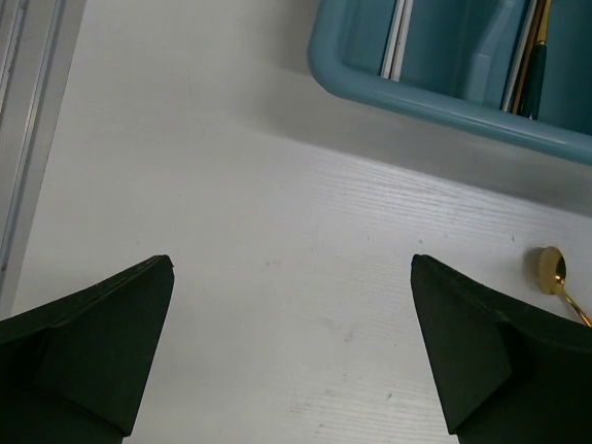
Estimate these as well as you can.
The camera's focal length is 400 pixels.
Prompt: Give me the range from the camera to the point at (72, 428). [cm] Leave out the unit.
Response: 8.9

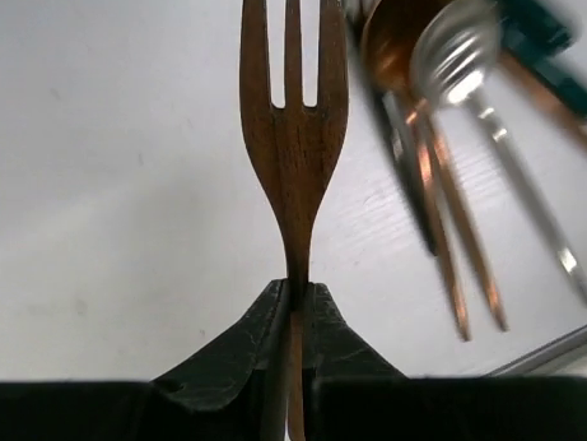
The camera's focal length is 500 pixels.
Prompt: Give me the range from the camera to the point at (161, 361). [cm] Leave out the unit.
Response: 27.9

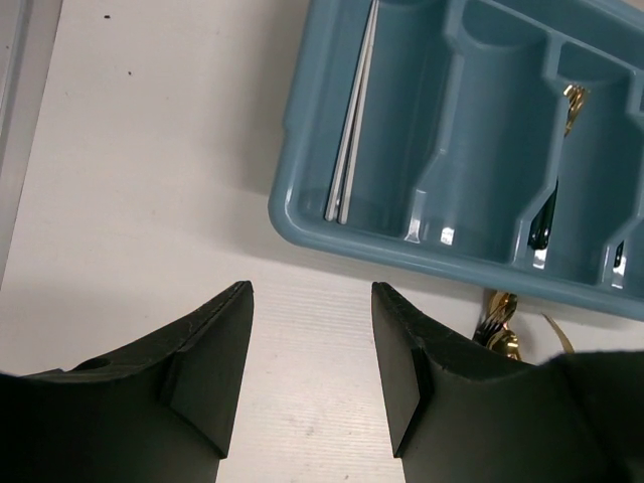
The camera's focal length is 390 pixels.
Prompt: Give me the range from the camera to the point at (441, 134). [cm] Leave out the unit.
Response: 34.2

